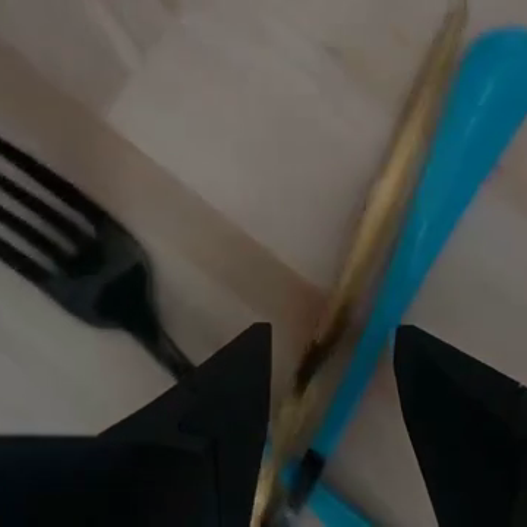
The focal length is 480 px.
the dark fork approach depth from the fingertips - 1.0 centimeters
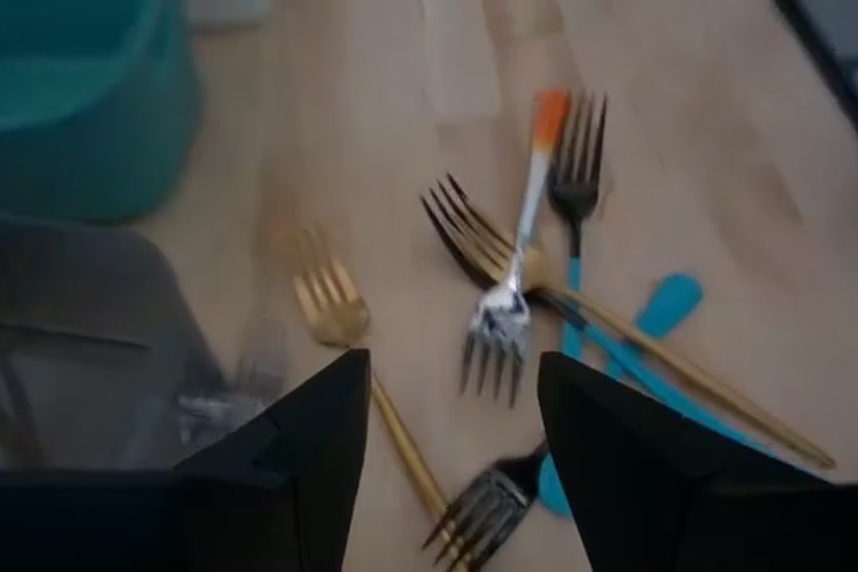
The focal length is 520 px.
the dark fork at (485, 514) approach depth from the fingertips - 5.5 centimeters
